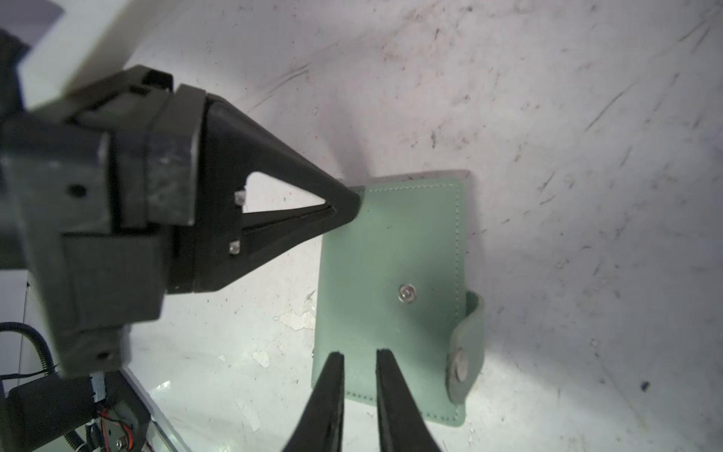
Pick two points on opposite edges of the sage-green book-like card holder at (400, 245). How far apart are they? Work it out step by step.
Actual size ≈ 8.3 cm
Opposite edges: (317, 292), (481, 304)
Size in the image = √((481 - 317)² + (304 - 292)²) = 164 px
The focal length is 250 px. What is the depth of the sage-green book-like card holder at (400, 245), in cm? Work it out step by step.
Distance = focal length · actual size / size in the image = 250 · 8.3 / 164 = 12.7 cm
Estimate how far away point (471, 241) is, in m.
0.122
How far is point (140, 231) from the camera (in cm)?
6.6
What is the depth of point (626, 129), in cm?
9.7
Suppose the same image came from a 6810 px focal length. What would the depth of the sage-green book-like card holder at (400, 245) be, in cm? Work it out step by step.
Distance = focal length · actual size / size in the image = 6810 · 8.3 / 164 = 344.7 cm
